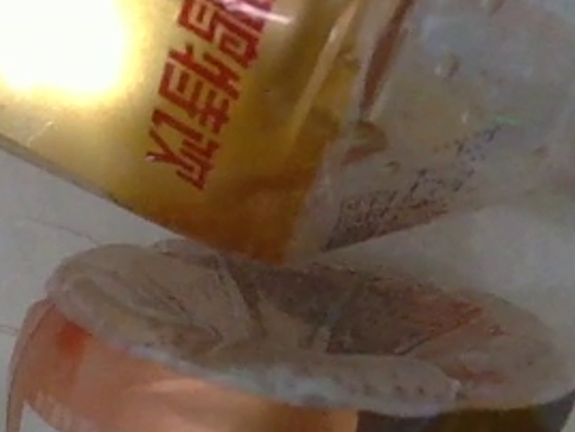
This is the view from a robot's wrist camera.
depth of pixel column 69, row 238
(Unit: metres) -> 0.119m from the camera.
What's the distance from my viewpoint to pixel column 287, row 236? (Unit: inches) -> Estimated at 2.6in.
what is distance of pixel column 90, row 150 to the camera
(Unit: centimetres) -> The depth is 6.3cm.
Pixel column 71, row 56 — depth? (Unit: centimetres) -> 5.7cm, roughly.
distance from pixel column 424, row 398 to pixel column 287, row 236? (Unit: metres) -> I'd say 0.016m.
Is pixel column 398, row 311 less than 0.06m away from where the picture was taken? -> No
